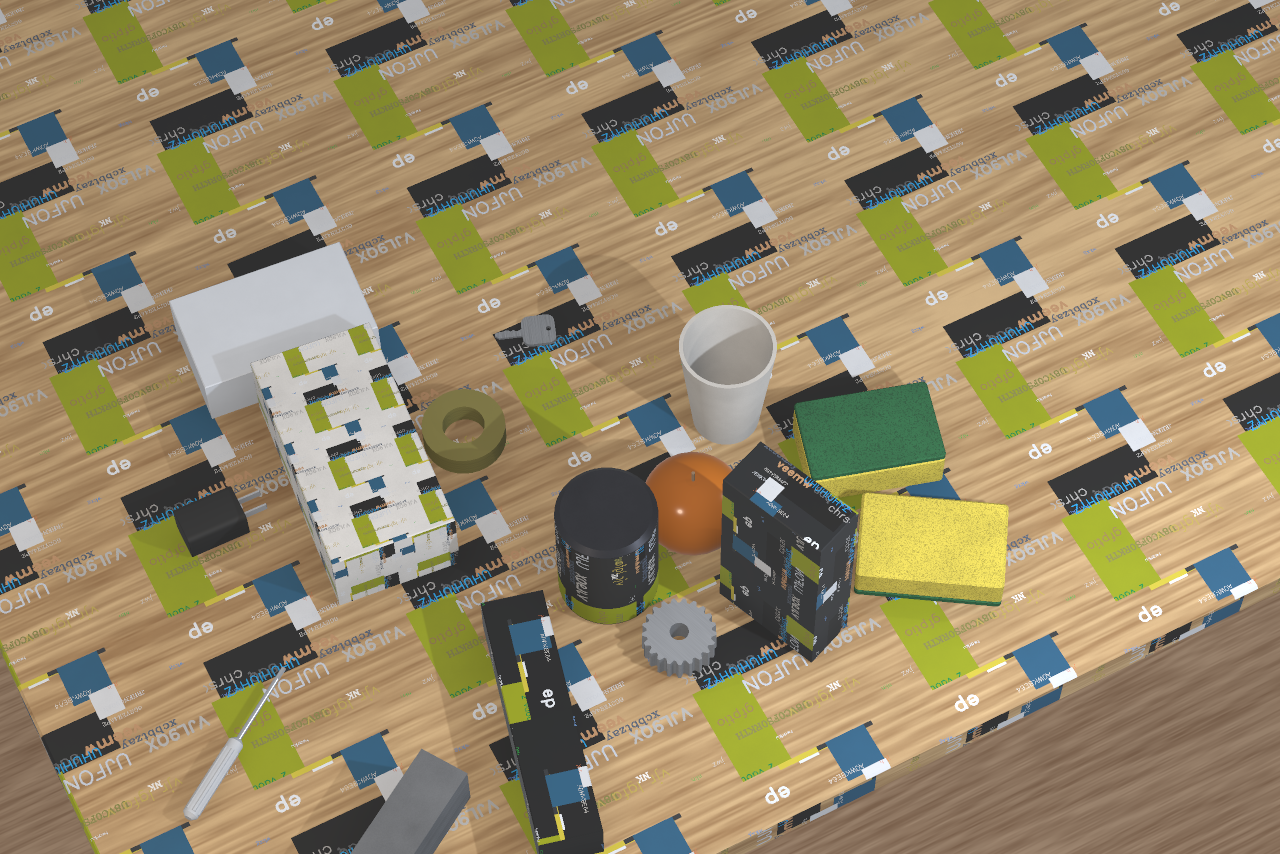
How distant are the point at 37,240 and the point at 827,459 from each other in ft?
2.150

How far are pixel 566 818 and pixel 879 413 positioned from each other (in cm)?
39.9

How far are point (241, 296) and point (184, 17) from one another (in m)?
0.315

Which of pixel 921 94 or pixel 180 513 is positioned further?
pixel 921 94

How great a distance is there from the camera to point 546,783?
2234 mm

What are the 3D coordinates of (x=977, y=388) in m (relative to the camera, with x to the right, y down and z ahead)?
(0.258, -0.029, 2.440)

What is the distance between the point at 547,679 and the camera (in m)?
2.275

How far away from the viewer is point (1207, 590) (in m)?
2.350

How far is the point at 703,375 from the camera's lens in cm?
241.3

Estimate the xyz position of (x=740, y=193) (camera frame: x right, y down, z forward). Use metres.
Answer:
(0.080, -0.185, 2.533)

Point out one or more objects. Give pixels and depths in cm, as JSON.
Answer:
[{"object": "box", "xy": [355, 463], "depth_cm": 233.5}]

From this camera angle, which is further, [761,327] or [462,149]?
[462,149]

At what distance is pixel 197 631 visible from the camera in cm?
233.9

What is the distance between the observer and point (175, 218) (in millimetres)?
2525

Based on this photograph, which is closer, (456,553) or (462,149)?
(456,553)

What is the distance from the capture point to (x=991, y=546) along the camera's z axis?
233.3 cm

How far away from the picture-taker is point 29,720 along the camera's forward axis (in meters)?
3.249

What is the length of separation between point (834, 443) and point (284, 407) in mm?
408
